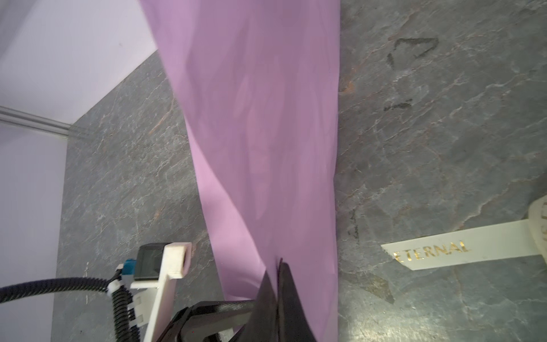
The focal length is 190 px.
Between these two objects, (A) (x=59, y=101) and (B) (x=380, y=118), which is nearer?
(B) (x=380, y=118)

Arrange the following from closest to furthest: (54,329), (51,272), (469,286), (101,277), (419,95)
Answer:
(469,286) → (419,95) → (101,277) → (54,329) → (51,272)

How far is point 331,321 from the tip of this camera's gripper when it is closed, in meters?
0.161

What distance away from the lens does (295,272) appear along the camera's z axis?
18.5 centimetres

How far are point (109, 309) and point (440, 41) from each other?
66.2cm

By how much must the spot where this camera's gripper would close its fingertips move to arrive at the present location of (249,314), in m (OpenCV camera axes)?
(-0.026, 0.090, 0.098)

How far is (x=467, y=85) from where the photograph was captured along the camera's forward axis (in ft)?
0.626

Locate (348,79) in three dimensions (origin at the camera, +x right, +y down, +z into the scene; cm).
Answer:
(9.1, -10.1, 24.4)

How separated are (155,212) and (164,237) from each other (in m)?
0.053

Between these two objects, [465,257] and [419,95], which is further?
[419,95]

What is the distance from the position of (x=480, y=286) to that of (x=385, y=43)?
24.8 centimetres

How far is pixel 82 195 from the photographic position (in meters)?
0.504

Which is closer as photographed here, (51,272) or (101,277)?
(101,277)

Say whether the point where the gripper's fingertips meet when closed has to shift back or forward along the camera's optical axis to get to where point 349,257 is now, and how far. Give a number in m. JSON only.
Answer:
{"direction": "forward", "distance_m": 0.116}

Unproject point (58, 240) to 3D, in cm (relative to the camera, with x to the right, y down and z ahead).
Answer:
(-59.2, 19.3, 52.3)

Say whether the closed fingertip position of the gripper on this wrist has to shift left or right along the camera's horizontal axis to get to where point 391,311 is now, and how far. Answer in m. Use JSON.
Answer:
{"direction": "right", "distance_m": 0.113}

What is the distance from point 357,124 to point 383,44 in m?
0.097

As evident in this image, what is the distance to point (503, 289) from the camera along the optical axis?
15.9cm

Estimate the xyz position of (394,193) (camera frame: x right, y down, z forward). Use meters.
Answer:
(0.124, 0.028, 0.203)

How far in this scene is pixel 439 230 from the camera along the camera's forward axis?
18.2cm

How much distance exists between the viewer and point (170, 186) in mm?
356

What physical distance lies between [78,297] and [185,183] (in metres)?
0.388

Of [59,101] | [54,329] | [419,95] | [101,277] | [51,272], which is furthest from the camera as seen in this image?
[59,101]

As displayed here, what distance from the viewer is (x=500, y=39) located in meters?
0.186

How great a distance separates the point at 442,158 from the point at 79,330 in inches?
27.96

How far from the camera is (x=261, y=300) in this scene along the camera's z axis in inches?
2.70

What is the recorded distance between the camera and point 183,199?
1.100 ft
